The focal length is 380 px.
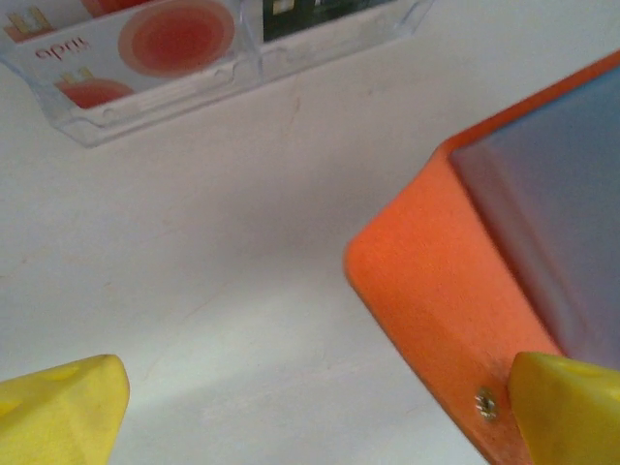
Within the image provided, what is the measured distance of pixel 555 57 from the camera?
243 millimetres

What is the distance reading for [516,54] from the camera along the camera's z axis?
238 mm

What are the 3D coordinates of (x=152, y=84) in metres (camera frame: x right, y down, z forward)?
(-0.082, -0.076, 0.196)

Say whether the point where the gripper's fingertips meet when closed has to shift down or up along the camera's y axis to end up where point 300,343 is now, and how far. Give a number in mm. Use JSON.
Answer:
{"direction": "down", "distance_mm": 32}

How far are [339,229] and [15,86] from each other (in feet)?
0.605

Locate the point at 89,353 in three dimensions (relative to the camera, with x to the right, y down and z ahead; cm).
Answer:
(-12.2, 6.7, 20.8)

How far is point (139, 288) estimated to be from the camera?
210 millimetres

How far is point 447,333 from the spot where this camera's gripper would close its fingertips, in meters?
0.035

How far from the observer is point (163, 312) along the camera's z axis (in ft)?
0.699

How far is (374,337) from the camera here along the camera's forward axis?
0.238 meters

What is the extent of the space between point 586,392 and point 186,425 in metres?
0.213

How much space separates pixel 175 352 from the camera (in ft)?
0.710

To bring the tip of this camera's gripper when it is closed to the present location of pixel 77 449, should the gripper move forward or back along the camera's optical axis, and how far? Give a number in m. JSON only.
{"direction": "back", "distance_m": 0.017}

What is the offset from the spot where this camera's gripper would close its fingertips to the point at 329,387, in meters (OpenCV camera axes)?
(0.010, 0.062, 0.142)

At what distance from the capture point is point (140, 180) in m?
0.205

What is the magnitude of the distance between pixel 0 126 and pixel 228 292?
14.3 cm

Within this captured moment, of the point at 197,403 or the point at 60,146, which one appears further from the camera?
the point at 197,403

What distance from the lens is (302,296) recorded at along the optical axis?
0.227 m

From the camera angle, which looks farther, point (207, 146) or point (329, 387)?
point (329, 387)

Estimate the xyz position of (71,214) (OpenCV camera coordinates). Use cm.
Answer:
(-12.7, -0.9, 20.0)

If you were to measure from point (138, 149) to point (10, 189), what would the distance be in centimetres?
6.6

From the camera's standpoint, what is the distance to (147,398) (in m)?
0.216

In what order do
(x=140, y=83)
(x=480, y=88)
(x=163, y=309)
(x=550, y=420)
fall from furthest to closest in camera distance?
(x=480, y=88) > (x=163, y=309) > (x=140, y=83) > (x=550, y=420)

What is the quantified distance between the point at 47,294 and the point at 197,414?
10.6cm

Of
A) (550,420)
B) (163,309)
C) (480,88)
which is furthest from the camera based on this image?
(480,88)

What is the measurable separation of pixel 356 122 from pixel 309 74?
1.50 inches

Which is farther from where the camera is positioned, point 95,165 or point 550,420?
point 95,165
